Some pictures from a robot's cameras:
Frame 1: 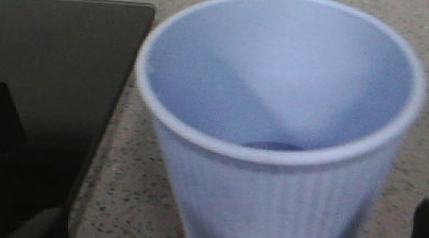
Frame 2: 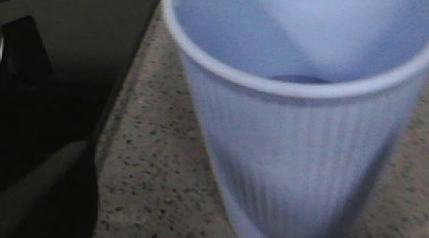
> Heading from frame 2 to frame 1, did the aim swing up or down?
Up
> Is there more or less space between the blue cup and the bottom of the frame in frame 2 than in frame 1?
More
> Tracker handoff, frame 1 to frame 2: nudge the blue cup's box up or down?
Up
